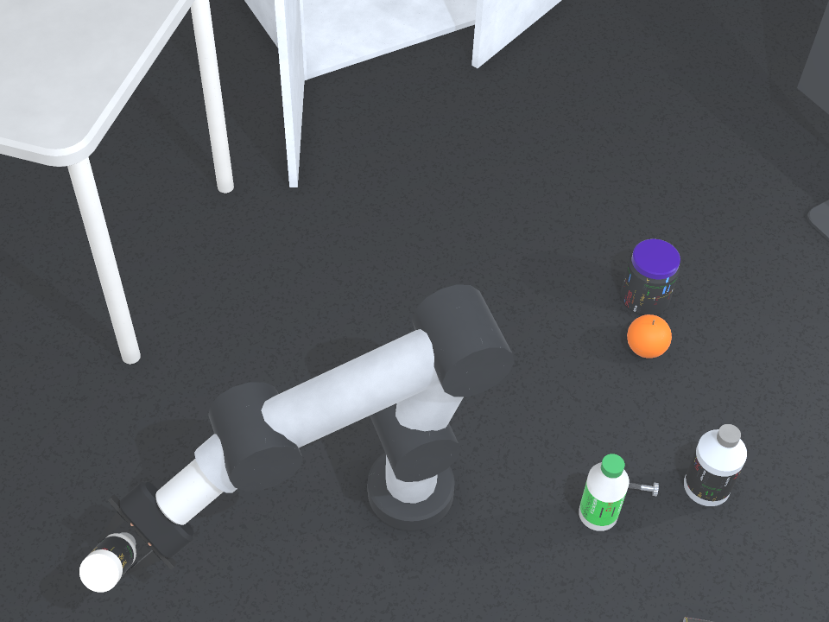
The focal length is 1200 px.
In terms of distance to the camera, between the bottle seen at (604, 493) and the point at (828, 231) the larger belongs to the point at (828, 231).
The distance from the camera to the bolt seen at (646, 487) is 1.71 m.
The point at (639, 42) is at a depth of 2.34 m.
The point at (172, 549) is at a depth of 1.52 m.
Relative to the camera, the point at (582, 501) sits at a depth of 1.67 m.
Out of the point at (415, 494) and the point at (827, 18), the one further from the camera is the point at (827, 18).
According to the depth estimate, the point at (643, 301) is 1.89 m from the camera.
